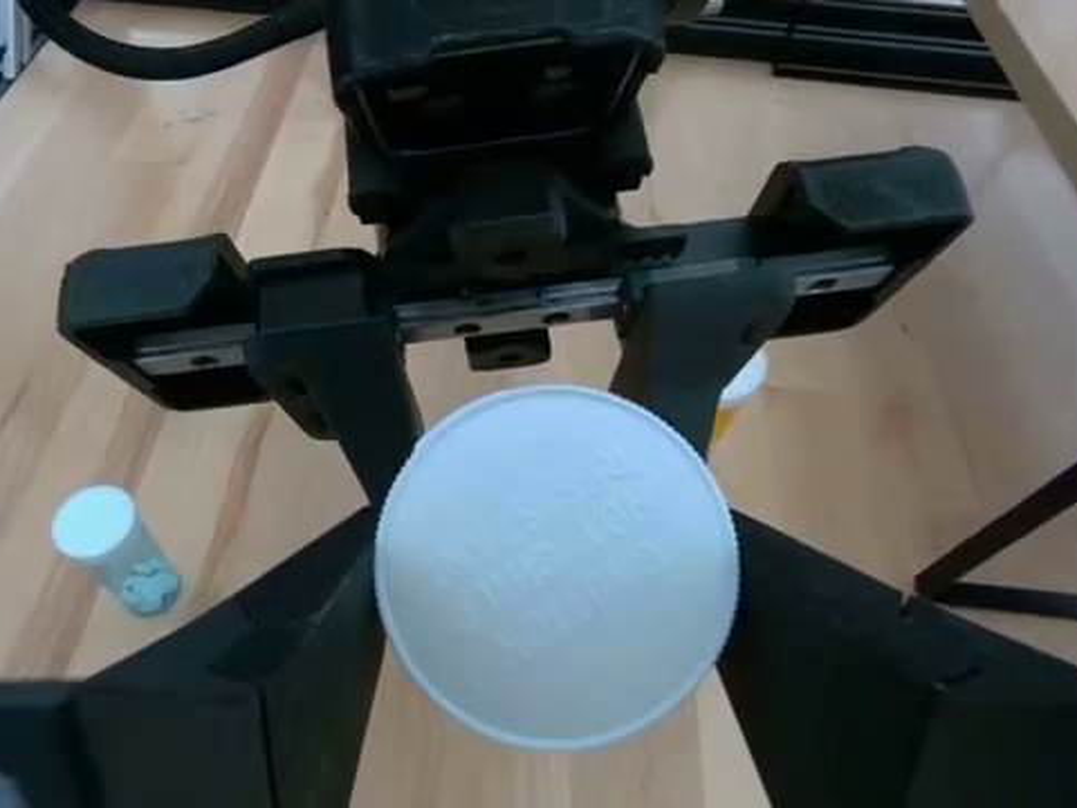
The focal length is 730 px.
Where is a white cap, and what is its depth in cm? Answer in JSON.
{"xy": [422, 629], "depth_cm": 9.0}
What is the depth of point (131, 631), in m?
0.275
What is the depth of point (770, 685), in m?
0.082
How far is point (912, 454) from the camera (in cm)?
34.0
